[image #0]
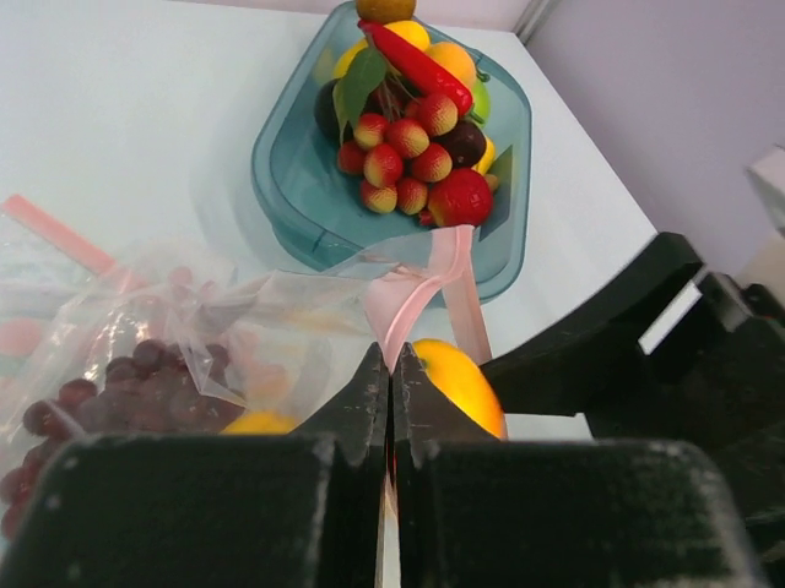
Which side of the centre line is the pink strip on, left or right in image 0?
Left
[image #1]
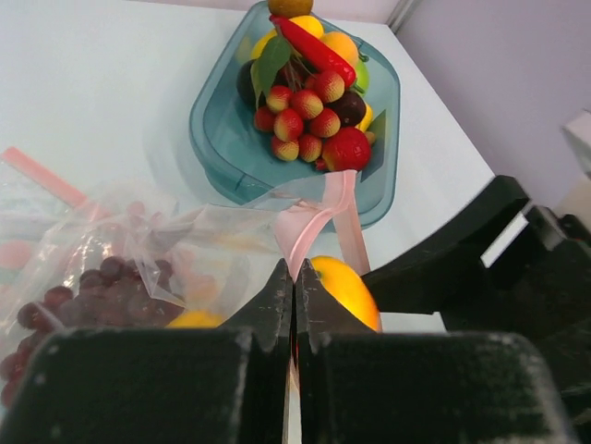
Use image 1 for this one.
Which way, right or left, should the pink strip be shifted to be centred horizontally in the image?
Right
